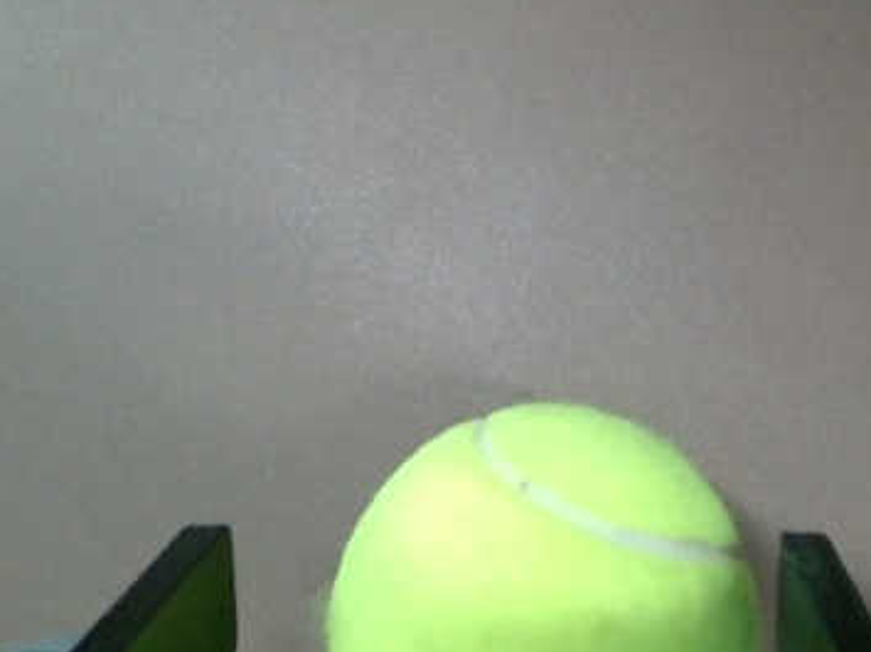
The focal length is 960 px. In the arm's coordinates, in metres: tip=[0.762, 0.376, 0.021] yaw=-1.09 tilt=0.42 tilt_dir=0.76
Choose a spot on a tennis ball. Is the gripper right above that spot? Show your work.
Tennis ball: at (540, 613)
Spot straight below the gripper: (513, 557)
Gap right in the image ≈ 0.008 m
Gap up in the image ≈ -0.006 m
Image right, in the arm's axes = (cos(yaw), sin(yaw)) = (cos(-1.09), sin(-1.09)) = (0.462, -0.887)
Image up, in the arm's axes = (-sin(yaw), cos(yaw)) = (0.887, 0.462)
Move = gap right × image right + gap up × image up = 0.008 × (0.462, -0.887) + (-0.006) × (0.887, 0.462) = (-0.002, -0.010) m
Target = tip + move = (0.762, 0.376) + (-0.002, -0.010) = (0.760, 0.366) m
Distance to move = √((-0.002)² + (-0.010)²) = 0.010 m
Lined up (within 0.02 m)? 0.010 < 0.02, so yes
